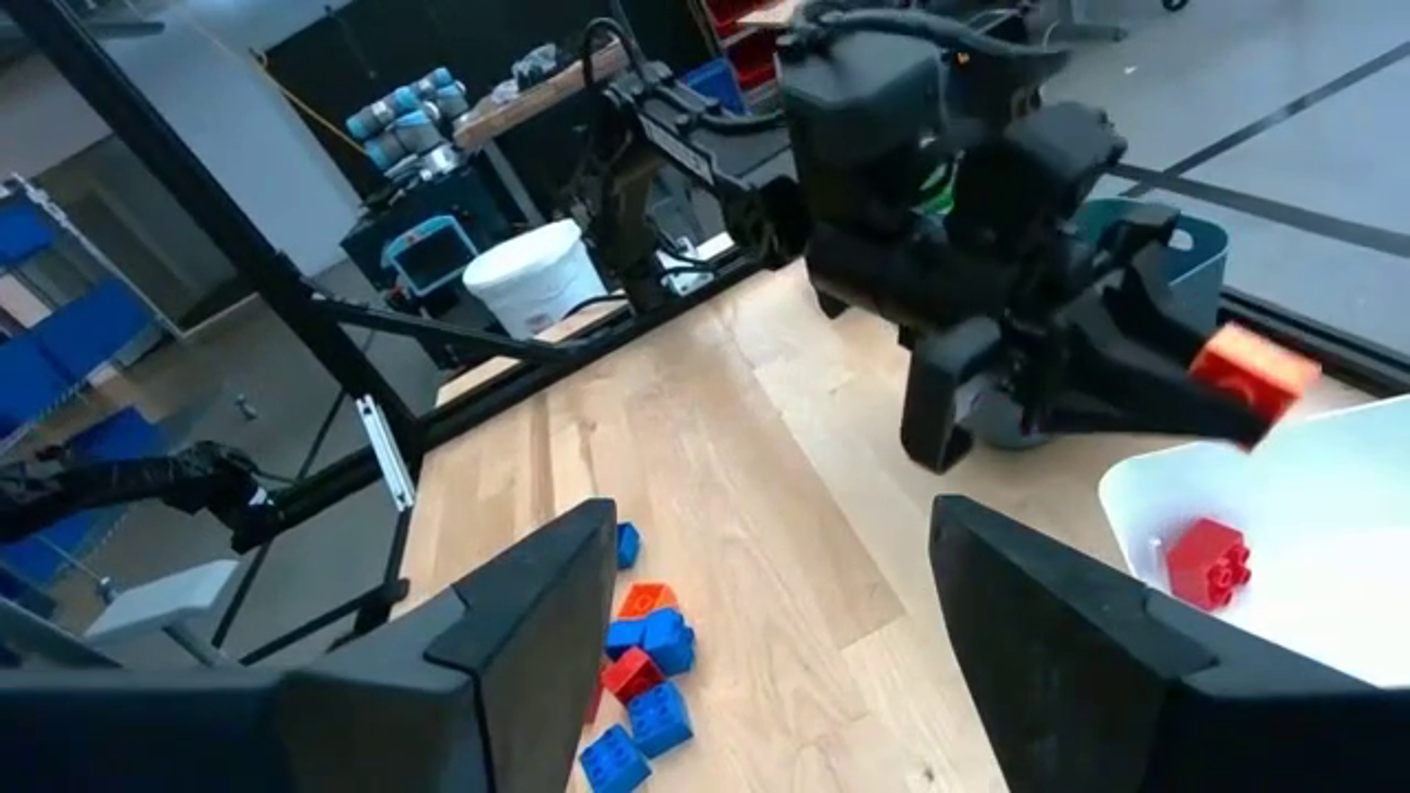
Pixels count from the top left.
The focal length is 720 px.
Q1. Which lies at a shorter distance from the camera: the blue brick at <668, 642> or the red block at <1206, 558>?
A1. the red block

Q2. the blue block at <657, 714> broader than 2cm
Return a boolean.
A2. true

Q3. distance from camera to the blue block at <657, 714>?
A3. 43.2cm

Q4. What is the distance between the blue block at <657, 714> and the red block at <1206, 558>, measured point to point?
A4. 30.8cm

